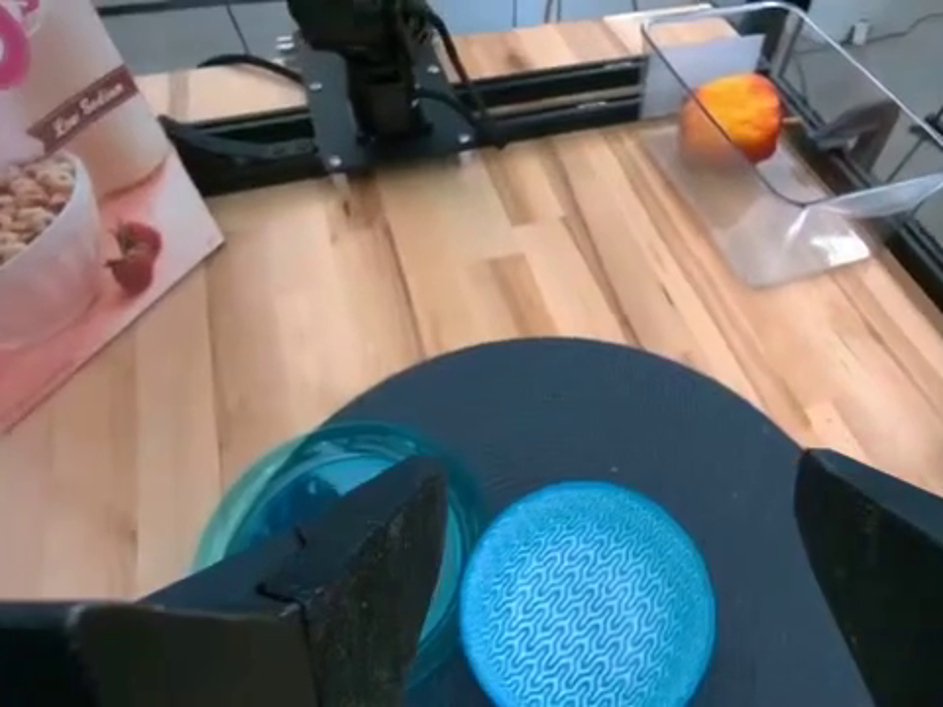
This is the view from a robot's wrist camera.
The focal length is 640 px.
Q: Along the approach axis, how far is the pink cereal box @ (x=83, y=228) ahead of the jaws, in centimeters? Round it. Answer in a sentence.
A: The along-axis distance from the fingertips to the pink cereal box @ (x=83, y=228) works out to 29 centimeters.
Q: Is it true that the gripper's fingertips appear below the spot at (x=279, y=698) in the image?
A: No.
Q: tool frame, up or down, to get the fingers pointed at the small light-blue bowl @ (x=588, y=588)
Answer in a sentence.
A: For pointing at the small light-blue bowl @ (x=588, y=588), the required vertical shift in the end effector's frame is down.
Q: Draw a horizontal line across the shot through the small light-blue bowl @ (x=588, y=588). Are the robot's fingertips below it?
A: No.
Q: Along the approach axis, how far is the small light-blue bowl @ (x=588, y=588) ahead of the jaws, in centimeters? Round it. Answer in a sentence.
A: The along-axis distance from the fingertips to the small light-blue bowl @ (x=588, y=588) works out to 15 centimeters.
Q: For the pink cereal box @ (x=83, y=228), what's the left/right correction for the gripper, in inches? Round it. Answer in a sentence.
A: Seen from the wrist camera, the pink cereal box @ (x=83, y=228) is offset from the fingertips by 12 inches left.
